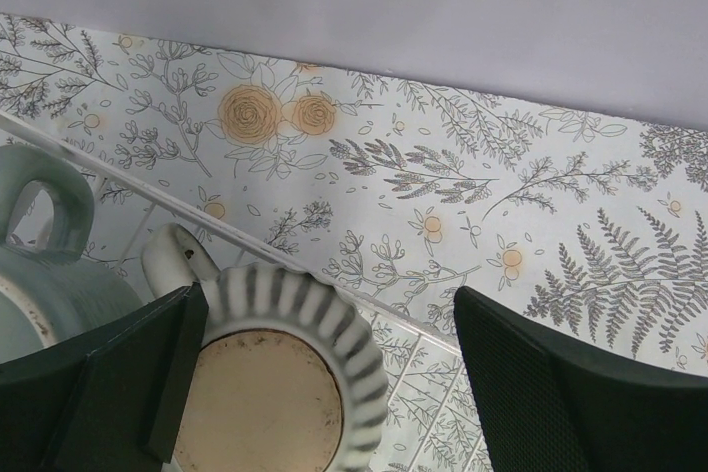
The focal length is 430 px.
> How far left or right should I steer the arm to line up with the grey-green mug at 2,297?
10.1 cm left, approximately.
